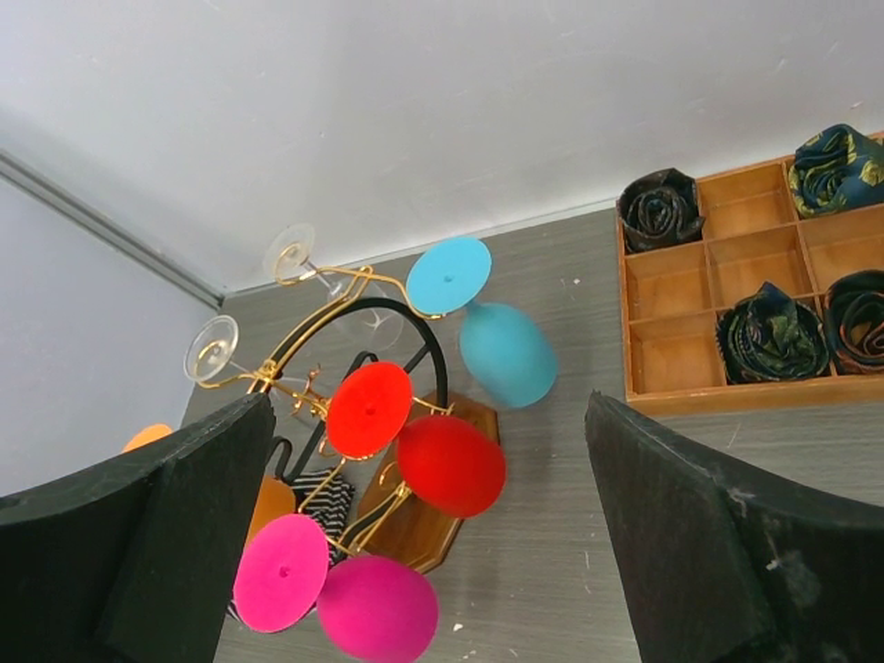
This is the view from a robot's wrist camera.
Give your best guess for how wide the dark cloth at pixel (658,210) is. Report lengths in cm. Just the number.
8.0
Can you measure the striped cloth at pixel (329,507) to the dark cloth at pixel (658,210) in cm? Just the number.
52.9
Tell me the distance from the viewpoint to the striped cloth at pixel (329,507). Report lengths in cm. Just the number.
68.2
Checking: how far is the dark cloth at pixel (658,210) from my camera right now in cm? Just the number.
60.6
